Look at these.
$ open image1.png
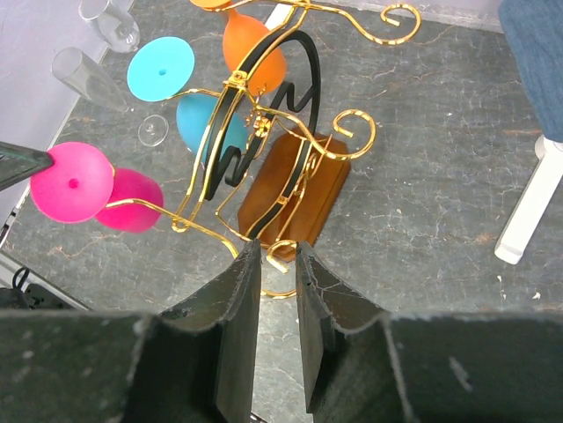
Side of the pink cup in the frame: left.
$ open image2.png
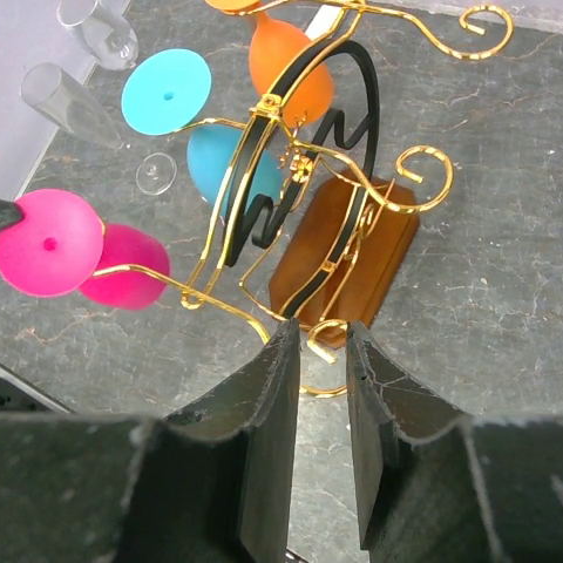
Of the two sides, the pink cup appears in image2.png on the left.
